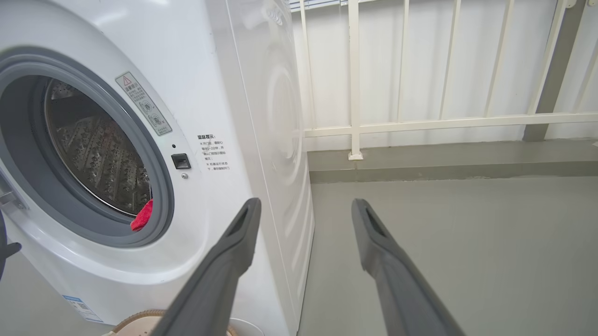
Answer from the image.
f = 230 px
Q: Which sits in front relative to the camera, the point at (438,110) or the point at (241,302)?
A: the point at (241,302)
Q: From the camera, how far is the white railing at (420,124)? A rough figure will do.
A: 100 centimetres
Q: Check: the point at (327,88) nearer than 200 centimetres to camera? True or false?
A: true
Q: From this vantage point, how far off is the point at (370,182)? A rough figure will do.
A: 103 centimetres
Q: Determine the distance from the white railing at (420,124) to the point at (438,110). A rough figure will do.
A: 13 centimetres
